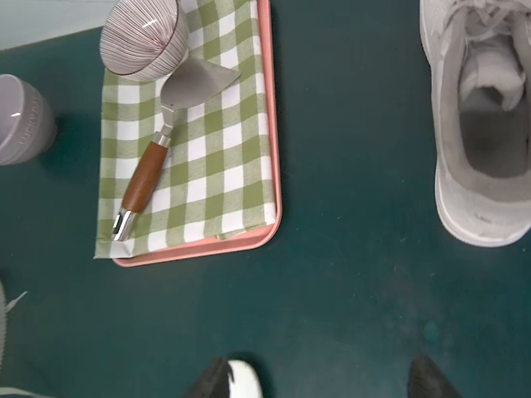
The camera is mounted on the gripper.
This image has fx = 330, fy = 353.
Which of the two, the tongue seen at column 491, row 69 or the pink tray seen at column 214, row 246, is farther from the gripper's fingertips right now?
pink tray
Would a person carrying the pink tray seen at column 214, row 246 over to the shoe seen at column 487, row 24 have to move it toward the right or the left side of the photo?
right
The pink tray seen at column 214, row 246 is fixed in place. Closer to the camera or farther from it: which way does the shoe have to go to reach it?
farther
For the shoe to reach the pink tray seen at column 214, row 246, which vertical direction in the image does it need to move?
down
